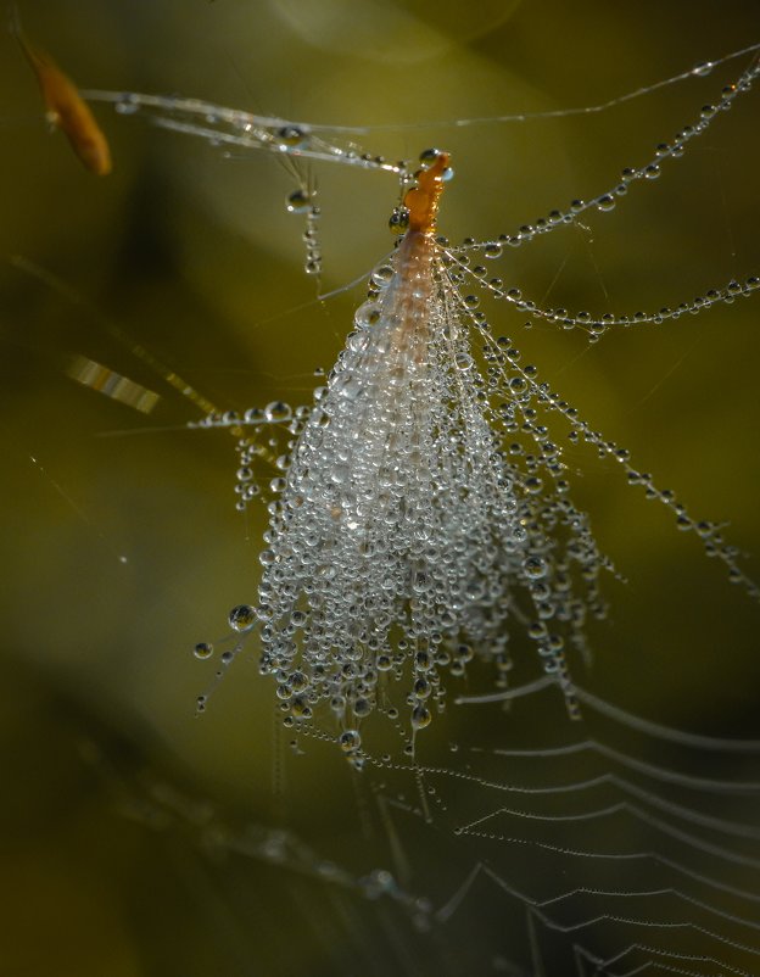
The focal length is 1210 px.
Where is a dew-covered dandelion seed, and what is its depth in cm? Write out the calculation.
Position in the image: (418, 507)
Edge pixels: (355, 755), (447, 156)
Span in pixels = sqrt((447 - 355)^2 + (755 - 156)^2) = 606 px
Real span: about 1.2 cm
Depth = focal length * real span / span in pixels = 1210 * 1.2 / 606 = 2.4 cm
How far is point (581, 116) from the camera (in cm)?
3.0
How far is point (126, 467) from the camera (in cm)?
3.1
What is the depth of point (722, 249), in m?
0.029
